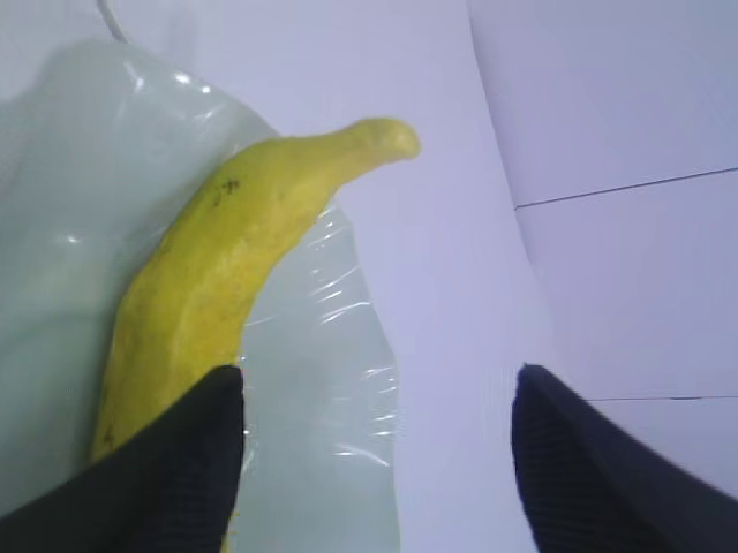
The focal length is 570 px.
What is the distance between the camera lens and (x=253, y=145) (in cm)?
18.4

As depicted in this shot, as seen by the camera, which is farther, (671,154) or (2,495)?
(671,154)

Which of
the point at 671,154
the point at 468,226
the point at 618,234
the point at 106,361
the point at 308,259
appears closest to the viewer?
the point at 106,361

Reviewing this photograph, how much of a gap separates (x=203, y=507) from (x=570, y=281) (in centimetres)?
83.5

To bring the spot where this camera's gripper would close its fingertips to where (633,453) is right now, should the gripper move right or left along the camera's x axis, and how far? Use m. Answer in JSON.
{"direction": "right", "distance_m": 0.037}

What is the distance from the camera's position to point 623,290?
2.736 feet

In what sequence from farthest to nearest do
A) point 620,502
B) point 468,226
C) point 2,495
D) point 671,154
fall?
point 671,154, point 468,226, point 2,495, point 620,502

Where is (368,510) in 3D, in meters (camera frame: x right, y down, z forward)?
(-0.001, 0.134, 0.302)

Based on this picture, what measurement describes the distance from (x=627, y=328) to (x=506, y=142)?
347mm

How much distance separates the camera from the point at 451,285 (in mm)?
495

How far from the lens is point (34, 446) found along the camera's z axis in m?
0.151

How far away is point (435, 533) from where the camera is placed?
1.272ft

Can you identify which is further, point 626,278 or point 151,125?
point 626,278

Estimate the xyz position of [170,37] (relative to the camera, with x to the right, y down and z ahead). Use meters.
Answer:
(-0.075, -0.083, 0.216)

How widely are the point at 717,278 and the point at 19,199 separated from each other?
83.0cm

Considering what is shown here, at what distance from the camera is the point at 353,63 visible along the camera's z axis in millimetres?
367

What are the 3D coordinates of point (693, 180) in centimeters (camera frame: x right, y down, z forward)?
(40.1, -9.6, 70.9)

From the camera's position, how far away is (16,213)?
0.143 metres

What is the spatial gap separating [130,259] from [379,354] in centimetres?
19.2

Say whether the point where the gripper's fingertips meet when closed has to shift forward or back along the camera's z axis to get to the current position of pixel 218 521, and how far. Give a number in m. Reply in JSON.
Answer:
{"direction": "back", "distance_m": 0.018}

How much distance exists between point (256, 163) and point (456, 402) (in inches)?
13.43

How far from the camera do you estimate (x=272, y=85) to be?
10.89 inches

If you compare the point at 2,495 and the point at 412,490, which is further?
the point at 412,490

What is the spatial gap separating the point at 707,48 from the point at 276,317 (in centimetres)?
61.6

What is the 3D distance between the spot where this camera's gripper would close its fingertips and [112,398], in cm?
8.1

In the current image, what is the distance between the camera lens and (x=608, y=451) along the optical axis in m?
0.085

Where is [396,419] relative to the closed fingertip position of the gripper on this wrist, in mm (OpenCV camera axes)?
(14, 69, 231)
